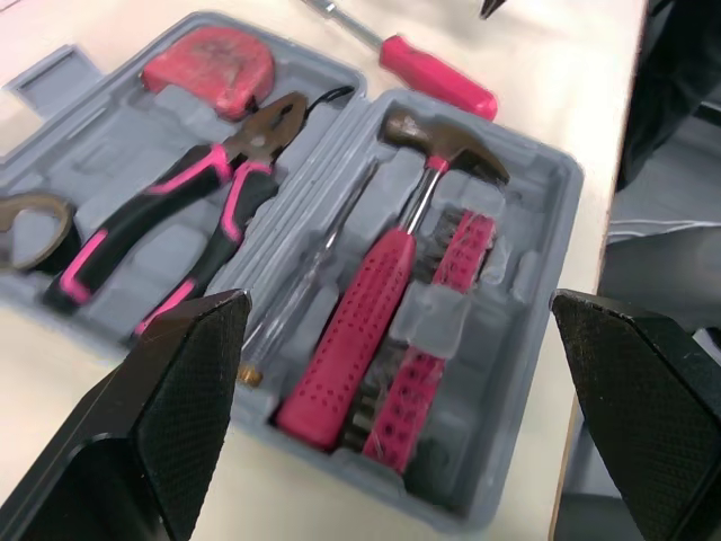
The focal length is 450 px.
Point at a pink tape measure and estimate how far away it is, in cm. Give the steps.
Pixel: (207, 70)
Endpoints: (167, 49), (272, 89)
Size in the image = √((272 − 167)² + (89 − 49)²) = 112 px
True size ≈ 6.2 cm
Distance from the camera = focal length × true size ÷ size in the image = 450 × 6.2 ÷ 112 = 24.9 cm
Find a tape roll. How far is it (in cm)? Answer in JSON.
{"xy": [23, 220], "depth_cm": 19.3}
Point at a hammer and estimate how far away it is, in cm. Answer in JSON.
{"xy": [383, 282], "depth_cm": 19.3}
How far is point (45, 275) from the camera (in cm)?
18.2
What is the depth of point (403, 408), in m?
0.168
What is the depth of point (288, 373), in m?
0.176
